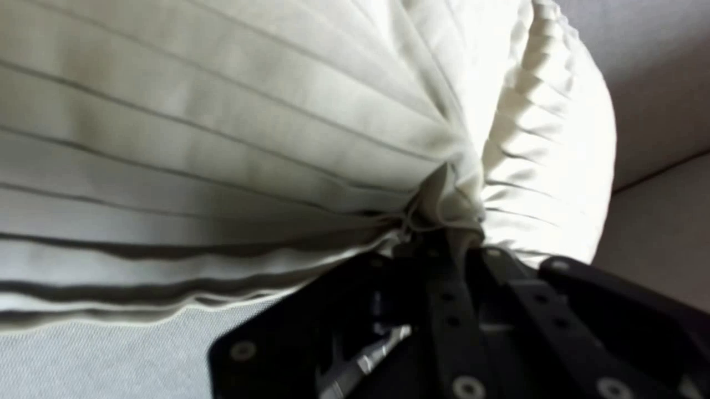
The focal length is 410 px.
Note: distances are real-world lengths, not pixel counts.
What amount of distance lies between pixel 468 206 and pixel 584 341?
0.070 meters

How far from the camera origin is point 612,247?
13.86 inches

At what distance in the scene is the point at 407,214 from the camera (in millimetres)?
154

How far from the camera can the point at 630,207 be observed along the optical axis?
1.264 feet

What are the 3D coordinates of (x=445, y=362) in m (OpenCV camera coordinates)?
(0.016, 0.030, 0.074)

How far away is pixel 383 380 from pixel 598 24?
38.9cm

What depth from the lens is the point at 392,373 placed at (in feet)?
0.272

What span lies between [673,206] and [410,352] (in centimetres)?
39.3

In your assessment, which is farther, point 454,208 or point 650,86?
point 650,86

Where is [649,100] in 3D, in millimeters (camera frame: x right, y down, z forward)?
(281, -97, 393)

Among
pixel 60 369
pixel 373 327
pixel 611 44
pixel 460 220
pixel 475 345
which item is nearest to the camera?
pixel 475 345

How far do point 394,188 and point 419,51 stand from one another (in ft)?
0.164

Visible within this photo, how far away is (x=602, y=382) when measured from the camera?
7.1cm

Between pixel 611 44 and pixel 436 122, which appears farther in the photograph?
pixel 611 44

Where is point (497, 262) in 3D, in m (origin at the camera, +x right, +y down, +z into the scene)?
(0.042, 0.019, 0.124)

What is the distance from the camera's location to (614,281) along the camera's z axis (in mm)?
112

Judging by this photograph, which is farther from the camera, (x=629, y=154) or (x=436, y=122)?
(x=629, y=154)

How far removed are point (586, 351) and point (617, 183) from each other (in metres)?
0.399

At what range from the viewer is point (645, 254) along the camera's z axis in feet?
1.096

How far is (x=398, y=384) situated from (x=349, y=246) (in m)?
0.076

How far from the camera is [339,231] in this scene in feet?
0.507

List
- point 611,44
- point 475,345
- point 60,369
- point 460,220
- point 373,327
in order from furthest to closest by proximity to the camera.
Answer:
1. point 611,44
2. point 60,369
3. point 460,220
4. point 373,327
5. point 475,345

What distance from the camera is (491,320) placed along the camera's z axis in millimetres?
118
